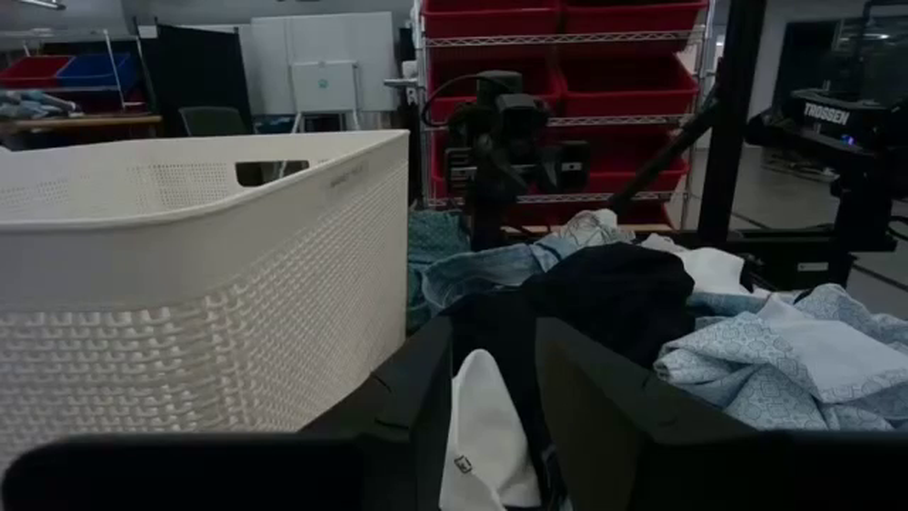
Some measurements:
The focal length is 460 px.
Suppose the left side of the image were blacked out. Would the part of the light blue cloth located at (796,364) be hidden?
no

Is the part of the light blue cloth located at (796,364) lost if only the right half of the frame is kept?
no

